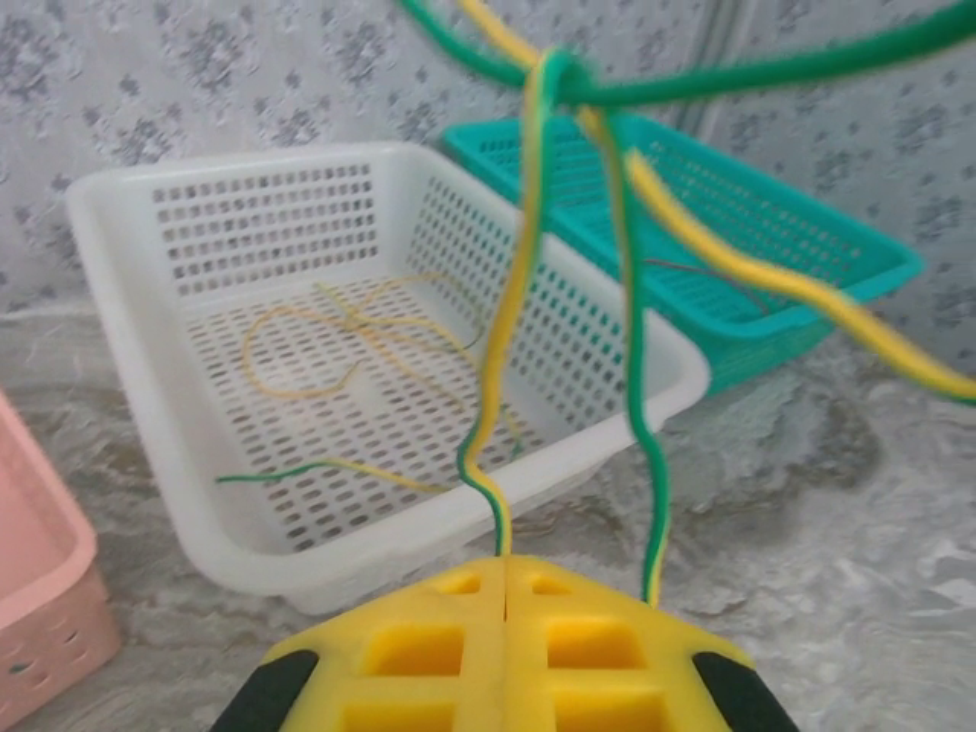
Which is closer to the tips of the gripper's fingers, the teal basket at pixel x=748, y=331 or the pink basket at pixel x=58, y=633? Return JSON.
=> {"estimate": "pink basket"}
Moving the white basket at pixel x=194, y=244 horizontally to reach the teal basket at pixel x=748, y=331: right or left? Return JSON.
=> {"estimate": "right"}
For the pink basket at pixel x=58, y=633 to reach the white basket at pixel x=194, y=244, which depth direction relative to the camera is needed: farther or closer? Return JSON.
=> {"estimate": "farther"}
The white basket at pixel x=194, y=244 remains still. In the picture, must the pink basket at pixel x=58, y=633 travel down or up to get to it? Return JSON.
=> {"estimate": "up"}
